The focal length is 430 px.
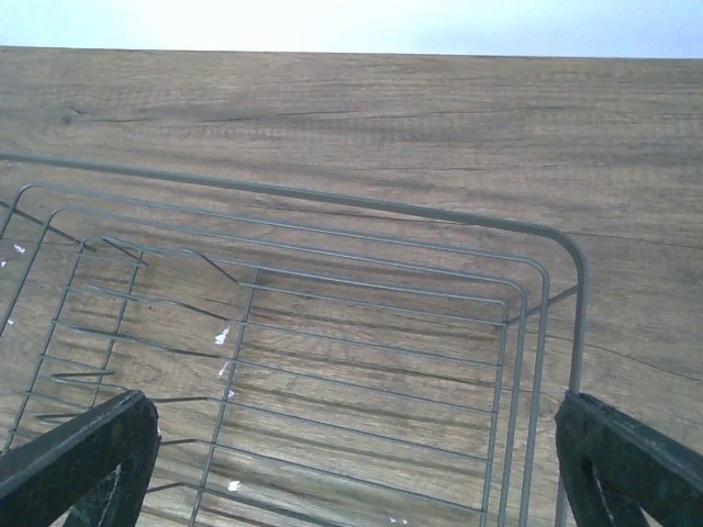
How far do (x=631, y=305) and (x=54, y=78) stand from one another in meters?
0.602

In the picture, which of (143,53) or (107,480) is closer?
(107,480)

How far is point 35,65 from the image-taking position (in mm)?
479

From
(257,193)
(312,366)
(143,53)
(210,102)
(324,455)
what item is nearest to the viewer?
(324,455)

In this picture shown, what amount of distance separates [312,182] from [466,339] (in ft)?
0.609

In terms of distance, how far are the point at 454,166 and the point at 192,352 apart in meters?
0.264

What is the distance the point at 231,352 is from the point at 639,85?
407 millimetres

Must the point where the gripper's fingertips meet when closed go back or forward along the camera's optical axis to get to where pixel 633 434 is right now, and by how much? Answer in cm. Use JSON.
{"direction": "back", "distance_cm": 2.5}

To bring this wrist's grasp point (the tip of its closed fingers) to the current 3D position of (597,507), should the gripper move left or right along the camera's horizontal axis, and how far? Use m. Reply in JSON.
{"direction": "right", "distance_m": 0.045}

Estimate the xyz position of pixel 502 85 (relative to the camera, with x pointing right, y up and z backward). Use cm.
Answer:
(13.6, 15.9, -37.8)

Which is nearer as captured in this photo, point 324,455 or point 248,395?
point 324,455

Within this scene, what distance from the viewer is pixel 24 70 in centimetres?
47.9

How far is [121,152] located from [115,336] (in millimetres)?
188

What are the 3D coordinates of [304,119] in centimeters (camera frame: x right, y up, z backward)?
(-4.2, 13.5, -40.1)

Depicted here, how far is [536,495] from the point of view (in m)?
0.283

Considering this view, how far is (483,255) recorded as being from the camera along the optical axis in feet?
1.029

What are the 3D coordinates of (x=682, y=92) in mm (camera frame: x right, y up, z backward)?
(274, 140, -349)

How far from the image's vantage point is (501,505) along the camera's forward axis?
28.5 centimetres

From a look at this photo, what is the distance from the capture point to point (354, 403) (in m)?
0.319

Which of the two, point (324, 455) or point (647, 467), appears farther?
point (324, 455)

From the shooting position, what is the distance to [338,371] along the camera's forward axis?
1.075ft

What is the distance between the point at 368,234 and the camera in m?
0.356

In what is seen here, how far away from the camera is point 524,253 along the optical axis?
0.332 meters

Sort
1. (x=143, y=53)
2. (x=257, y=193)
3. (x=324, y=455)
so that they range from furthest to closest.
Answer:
(x=143, y=53) → (x=257, y=193) → (x=324, y=455)

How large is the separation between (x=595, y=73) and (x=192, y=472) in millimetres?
466

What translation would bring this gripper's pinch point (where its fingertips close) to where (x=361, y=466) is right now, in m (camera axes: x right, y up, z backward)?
(0.007, -0.111, -0.210)

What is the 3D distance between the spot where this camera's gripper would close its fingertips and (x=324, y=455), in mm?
241
